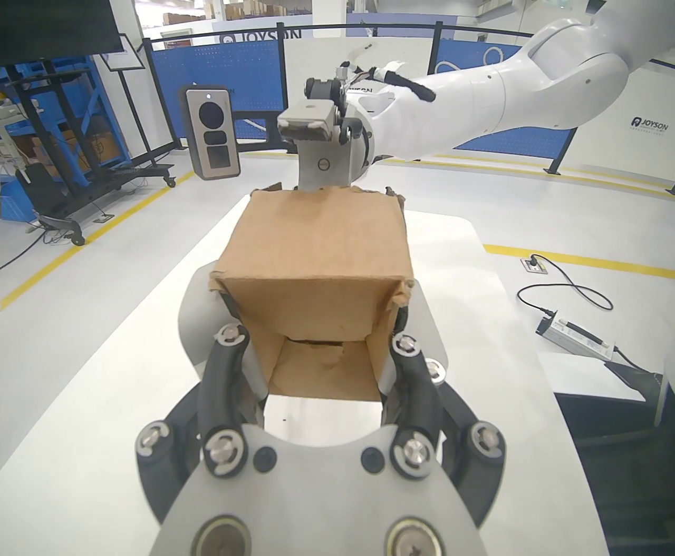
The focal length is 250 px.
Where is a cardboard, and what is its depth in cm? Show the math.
Pixel: (315, 271)
Endpoints: (209, 285), (409, 296)
Apparent size = √((409 − 209)² + (296 − 285)²) = 200 px
Real size ≈ 7.4 cm
Depth = focal length × real size / apparent size = 250 × 7.4 / 200 = 9.2 cm
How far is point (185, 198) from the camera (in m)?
2.085
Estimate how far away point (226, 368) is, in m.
0.078
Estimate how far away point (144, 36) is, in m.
2.446
